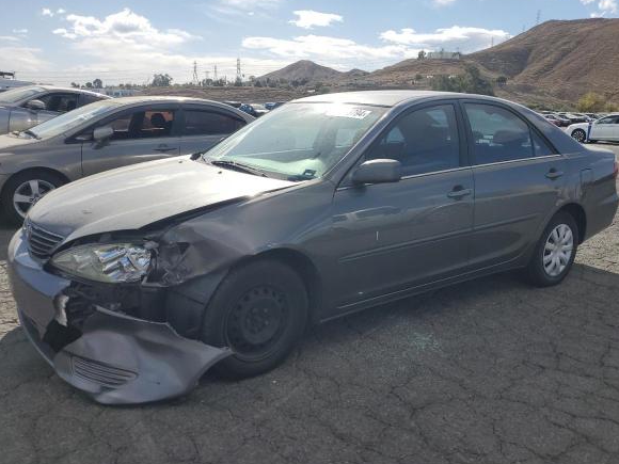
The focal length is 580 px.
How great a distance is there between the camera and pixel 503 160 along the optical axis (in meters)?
4.52

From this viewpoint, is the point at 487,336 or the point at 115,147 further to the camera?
the point at 115,147

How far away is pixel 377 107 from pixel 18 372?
2.76 m

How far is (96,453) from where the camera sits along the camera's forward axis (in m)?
2.57

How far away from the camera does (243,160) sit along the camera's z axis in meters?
4.05

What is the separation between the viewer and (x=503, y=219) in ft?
14.6

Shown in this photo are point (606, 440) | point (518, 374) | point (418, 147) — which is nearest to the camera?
point (606, 440)

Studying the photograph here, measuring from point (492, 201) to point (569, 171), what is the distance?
3.46ft

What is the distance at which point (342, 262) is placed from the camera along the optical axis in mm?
3504

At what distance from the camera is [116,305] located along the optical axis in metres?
2.93

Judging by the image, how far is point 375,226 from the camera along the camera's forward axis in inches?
143

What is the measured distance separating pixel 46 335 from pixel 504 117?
3651 millimetres

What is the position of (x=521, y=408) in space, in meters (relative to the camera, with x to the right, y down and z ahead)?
(1.13, 0.94, 3.07)

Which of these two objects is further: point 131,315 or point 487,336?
point 487,336

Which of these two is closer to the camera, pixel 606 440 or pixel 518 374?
pixel 606 440

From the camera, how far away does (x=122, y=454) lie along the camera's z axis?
8.43 ft

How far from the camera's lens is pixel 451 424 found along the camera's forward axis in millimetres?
2902

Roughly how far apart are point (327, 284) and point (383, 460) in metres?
1.15

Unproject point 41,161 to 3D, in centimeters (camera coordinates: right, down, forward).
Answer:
(-288, -76, 636)

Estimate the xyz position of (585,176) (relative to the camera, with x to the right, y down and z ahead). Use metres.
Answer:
(2.39, -0.48, 5.01)

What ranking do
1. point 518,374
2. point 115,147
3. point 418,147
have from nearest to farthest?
point 518,374
point 418,147
point 115,147

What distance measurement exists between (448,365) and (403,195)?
1.11m

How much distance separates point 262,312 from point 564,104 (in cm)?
8447
